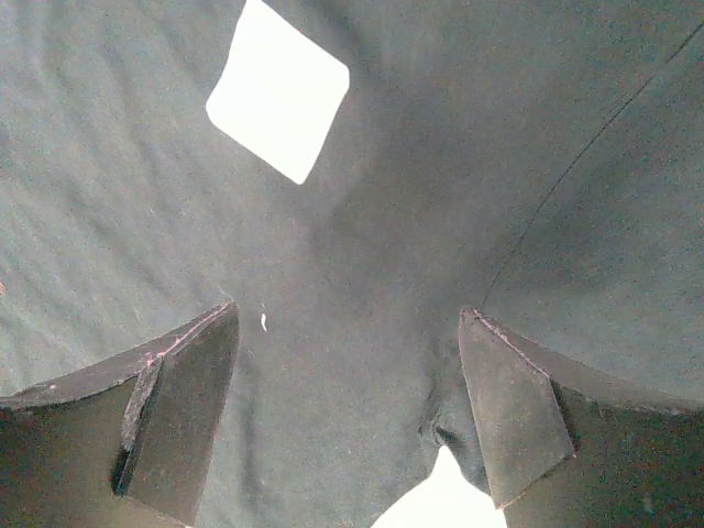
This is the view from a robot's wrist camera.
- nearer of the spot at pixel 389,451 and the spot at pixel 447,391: spot at pixel 447,391
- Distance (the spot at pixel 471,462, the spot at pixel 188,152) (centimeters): 19.9
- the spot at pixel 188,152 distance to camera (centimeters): 19.7
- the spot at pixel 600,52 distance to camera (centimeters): 13.5
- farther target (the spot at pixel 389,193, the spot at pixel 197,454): spot at pixel 389,193
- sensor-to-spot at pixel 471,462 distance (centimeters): 20.8
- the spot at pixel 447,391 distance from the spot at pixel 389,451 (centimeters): 5.8
